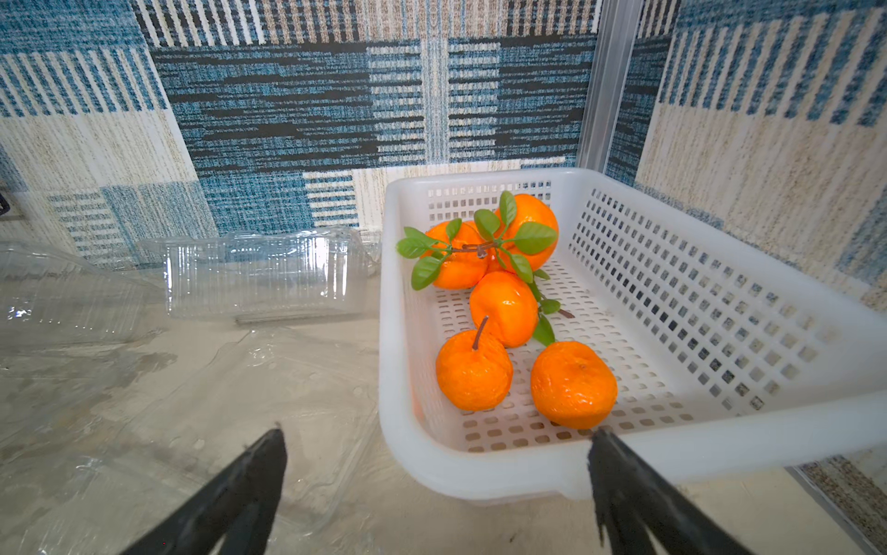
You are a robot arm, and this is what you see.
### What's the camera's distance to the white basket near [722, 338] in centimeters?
Around 22.9 centimetres

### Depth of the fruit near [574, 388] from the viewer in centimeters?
Around 20.7 centimetres

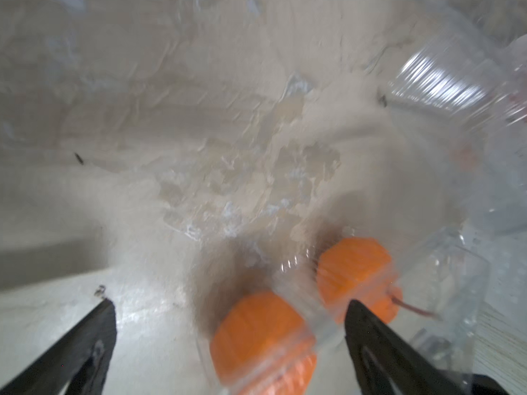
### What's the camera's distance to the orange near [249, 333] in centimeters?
Around 13.0 centimetres

